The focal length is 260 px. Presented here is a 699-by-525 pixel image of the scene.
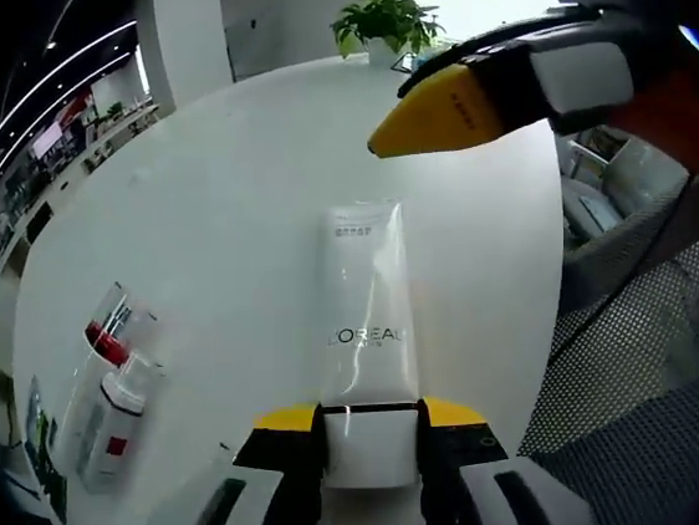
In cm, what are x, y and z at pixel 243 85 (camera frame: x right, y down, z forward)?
(-40.6, -67.4, 76.6)

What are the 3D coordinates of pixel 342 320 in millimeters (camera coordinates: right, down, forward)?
(-4, 29, 128)

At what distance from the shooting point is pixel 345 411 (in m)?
0.095

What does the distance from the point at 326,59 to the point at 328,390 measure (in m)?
1.498

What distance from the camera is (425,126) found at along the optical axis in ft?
0.245

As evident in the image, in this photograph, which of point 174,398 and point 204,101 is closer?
point 174,398

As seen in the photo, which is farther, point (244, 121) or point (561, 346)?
point (244, 121)

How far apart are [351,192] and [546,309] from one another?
183 mm

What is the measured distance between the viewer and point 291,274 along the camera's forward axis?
0.568 feet

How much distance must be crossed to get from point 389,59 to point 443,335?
0.987 metres

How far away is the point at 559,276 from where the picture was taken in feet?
0.515

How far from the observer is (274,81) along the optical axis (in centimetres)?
69.7

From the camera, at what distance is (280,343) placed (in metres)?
0.142

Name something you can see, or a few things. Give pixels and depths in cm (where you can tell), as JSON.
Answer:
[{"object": "fallen bottles", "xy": [110, 398]}, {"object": "tabletop", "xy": [228, 243], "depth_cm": 19.9}]

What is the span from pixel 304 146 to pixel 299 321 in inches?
9.23

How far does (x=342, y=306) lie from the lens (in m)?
0.134

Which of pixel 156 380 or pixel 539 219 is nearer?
pixel 156 380

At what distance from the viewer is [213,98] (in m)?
0.680
